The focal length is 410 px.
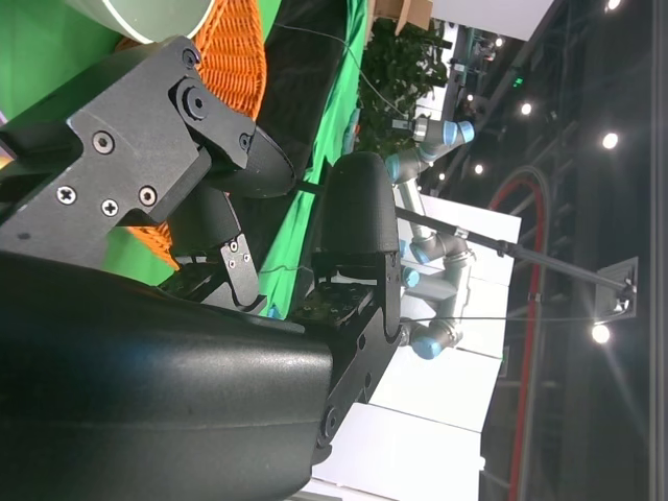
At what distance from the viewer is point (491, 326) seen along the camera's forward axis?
6.875 ft

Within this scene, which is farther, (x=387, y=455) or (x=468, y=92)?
(x=468, y=92)

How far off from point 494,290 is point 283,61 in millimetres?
1635

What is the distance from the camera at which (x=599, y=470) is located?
118.27 inches

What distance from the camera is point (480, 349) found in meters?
2.066

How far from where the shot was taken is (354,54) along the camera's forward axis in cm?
125.7

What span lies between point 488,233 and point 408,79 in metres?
2.624

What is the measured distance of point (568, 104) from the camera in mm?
4312

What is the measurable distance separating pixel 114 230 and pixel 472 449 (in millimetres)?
2069

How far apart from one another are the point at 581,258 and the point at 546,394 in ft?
4.422

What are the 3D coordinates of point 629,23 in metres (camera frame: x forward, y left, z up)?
(3.578, -2.583, 2.013)

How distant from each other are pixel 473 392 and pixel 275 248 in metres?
1.527

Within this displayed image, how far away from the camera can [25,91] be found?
27.2cm

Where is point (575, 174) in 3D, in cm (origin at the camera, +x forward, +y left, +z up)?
(405.4, -237.6, 75.2)

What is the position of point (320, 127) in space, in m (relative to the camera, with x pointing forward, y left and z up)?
(1.053, 0.049, 0.316)

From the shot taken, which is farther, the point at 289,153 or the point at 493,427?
the point at 493,427

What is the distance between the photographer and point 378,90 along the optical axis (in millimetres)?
4249

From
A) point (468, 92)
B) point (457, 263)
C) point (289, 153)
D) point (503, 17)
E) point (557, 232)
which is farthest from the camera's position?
point (468, 92)

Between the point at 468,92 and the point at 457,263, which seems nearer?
the point at 457,263

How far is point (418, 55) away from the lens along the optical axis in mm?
4145

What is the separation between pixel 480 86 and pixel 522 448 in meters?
4.431

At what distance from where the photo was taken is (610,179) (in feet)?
11.658

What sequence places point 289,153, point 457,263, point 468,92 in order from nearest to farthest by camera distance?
1. point 289,153
2. point 457,263
3. point 468,92
